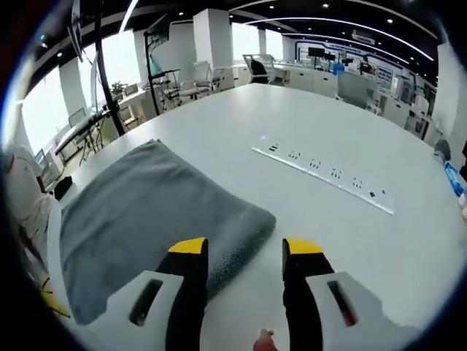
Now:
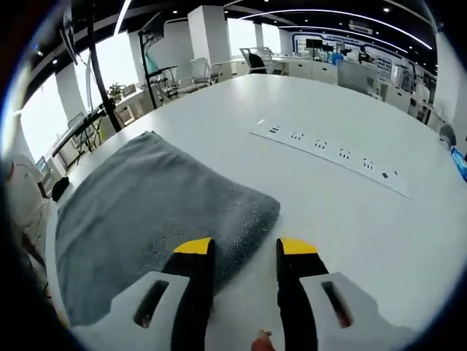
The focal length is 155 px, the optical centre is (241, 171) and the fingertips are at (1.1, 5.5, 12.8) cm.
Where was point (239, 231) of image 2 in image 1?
[239, 240]
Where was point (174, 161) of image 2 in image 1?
[182, 174]
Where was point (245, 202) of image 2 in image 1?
[246, 216]
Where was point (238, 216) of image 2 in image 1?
[239, 227]
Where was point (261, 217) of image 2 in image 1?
[259, 228]
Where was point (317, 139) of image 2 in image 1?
[312, 158]
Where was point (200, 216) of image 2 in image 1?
[205, 227]
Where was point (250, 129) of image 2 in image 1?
[251, 145]
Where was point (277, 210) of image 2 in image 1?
[273, 223]
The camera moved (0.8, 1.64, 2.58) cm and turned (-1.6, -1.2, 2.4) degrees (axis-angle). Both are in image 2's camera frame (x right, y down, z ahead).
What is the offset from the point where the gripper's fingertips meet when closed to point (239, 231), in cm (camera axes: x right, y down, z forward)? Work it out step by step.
In image 1: (239, 240)
Lens distortion: small
Without the rotation = (239, 240) rotated by (1.6, 1.2, -2.4) degrees = (245, 235)
Shift in x = 245 - 239 = 6 px, too small to triangulate
Estimated depth ≈ 12.9 cm
Right of the camera ≈ -0.2 cm
Down from the camera ≈ 5.3 cm
Offset = (right, down, depth) - fingertips = (-0.2, 5.3, 12.9) - (1.1, 5.5, 12.8) = (-1.3, -0.2, 0.1) cm
Between the fingers? yes
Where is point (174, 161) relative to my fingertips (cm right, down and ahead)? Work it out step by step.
In image 1: (182, 174)
Lens distortion: too large to triangulate
Estimated depth ≈ 22.1 cm
Right of the camera ≈ -10.3 cm
Down from the camera ≈ -1.4 cm
Offset = (right, down, depth) - fingertips = (-10.3, -1.4, 22.1) - (1.1, 5.5, 12.8) = (-11.4, -6.9, 9.3) cm
Between the fingers? no
